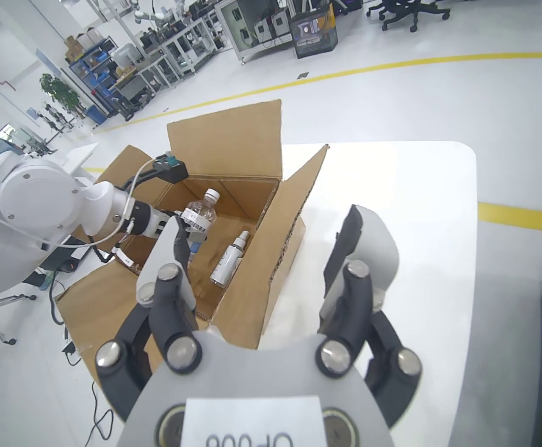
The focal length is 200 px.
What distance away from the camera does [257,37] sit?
9.466 feet

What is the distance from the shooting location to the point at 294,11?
2.210 m

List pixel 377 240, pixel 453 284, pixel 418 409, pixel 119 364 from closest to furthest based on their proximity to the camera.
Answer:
pixel 119 364 < pixel 377 240 < pixel 418 409 < pixel 453 284

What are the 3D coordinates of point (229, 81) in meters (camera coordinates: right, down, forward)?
(-0.506, -2.048, 3.042)

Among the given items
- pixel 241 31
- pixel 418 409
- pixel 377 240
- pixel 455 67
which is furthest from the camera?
pixel 241 31

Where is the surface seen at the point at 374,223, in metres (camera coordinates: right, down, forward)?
(0.052, 0.004, 0.092)

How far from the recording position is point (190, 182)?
481mm

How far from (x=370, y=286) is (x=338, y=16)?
4.227 m

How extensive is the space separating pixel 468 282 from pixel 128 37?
20.753ft

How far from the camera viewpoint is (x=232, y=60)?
3.574 metres

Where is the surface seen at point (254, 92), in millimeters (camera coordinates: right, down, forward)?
(-101, -1507, 2449)

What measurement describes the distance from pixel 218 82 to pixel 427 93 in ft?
9.678

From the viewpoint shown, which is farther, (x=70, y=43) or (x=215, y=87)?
(x=70, y=43)

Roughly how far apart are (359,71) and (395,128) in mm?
936

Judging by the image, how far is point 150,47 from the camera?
4124 mm

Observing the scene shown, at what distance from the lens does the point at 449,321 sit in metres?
0.264

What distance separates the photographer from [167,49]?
4.005 metres

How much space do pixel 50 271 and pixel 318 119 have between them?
300.2 centimetres

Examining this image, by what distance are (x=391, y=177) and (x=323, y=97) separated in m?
1.715

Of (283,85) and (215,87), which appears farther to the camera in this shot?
(215,87)

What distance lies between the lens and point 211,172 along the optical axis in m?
0.423

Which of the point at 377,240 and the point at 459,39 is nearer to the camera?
the point at 377,240

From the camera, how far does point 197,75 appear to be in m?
3.998
